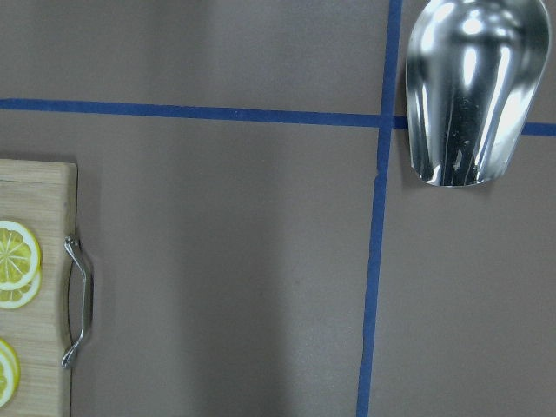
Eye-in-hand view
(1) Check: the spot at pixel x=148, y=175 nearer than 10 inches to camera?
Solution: Nope
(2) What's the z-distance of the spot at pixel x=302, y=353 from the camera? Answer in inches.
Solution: 13.6 inches
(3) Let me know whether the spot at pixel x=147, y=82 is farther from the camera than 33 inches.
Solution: Nope
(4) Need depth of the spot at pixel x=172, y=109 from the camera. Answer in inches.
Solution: 13.5 inches
